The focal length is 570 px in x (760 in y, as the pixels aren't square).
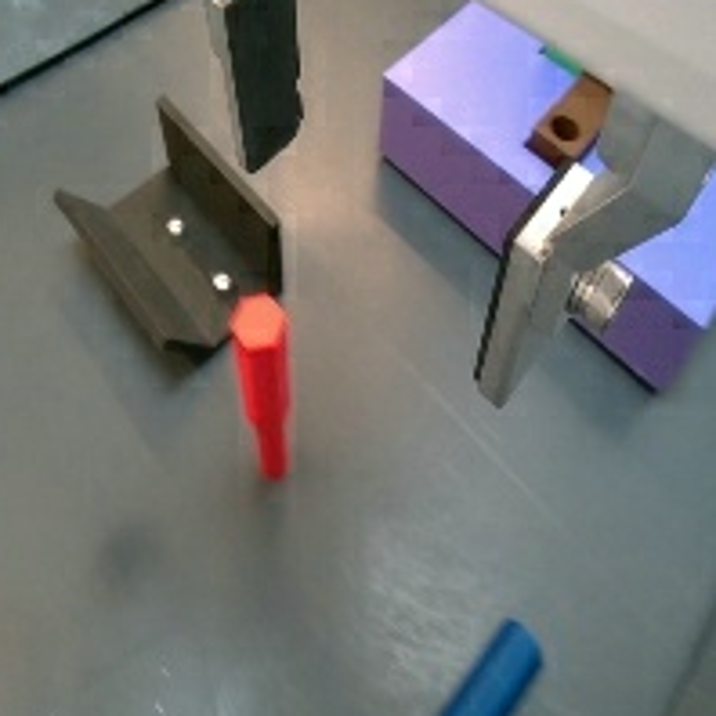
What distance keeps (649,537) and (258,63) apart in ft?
0.915

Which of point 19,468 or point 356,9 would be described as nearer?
point 19,468

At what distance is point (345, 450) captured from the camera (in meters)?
0.322

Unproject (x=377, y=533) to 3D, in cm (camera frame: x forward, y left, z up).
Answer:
(30.1, -1.0, -7.0)

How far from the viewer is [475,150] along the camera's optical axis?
14.17 inches

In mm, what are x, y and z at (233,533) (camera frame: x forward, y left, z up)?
(297, 66, -70)

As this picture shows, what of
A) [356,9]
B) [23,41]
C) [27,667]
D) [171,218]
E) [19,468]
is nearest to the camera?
[27,667]

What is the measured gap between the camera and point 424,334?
1.182 feet

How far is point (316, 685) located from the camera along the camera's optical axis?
0.267m

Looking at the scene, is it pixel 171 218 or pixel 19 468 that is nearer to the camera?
pixel 19 468

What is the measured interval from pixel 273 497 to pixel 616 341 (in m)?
0.218

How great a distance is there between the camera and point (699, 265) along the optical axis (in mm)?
323

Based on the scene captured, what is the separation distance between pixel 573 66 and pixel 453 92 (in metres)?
0.092

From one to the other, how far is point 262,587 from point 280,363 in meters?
0.098

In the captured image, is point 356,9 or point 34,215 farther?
point 356,9

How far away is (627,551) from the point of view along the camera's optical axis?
305 mm

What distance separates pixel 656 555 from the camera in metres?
0.305

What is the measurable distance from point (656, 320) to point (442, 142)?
15.5cm

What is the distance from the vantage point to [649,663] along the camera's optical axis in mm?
281

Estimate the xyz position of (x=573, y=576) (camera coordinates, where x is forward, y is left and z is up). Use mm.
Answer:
(297, -113, -86)

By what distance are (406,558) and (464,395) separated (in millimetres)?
86

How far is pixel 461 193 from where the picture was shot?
1.266 ft

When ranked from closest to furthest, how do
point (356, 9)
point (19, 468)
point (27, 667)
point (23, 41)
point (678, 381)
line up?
point (27, 667)
point (19, 468)
point (678, 381)
point (23, 41)
point (356, 9)
